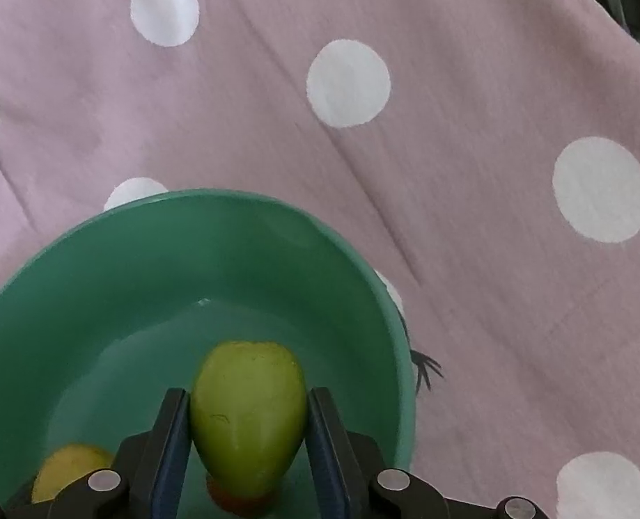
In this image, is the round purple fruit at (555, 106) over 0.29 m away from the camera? no round purple fruit in this image
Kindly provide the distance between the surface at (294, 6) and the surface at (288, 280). about 0.234 m
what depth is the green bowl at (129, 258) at about 0.206 m
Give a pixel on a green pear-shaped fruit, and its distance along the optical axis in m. (247, 418), 0.099 m
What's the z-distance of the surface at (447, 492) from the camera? about 0.175 m
